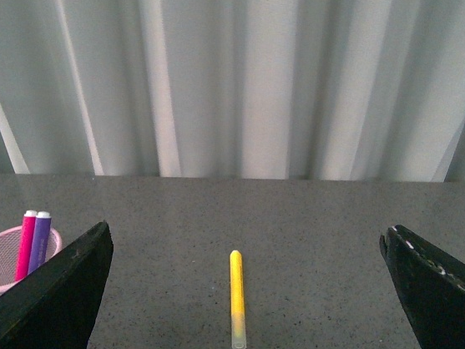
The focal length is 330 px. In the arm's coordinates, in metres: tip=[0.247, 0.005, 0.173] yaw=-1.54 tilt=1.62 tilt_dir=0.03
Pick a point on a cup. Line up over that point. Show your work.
Cup: pixel (3, 268)
Spot straight below the gripper: below the picture
Gap right in the picture ≈ -0.251 m
Gap up in the picture ≈ 0.191 m
Picture right, in the arm's axes = (cos(yaw), sin(yaw)) = (cos(-1.54), sin(-1.54)) = (0.031, -1.000)
Picture up, in the arm's axes = (-sin(yaw), cos(yaw)) = (1.000, 0.031)
Move = gap right * picture right + gap up * picture up = -0.251 * (0.031, -1.000) + 0.191 * (1.000, 0.031) = (0.183, 0.257) m
New position = tip + move = (0.247, 0.005) + (0.183, 0.257) = (0.430, 0.262) m
Length of the move = sqrt(0.183^2 + 0.257^2) = 0.315 m
Lined up before the move (within 0.02 m)? 0.315 >= 0.02, so no
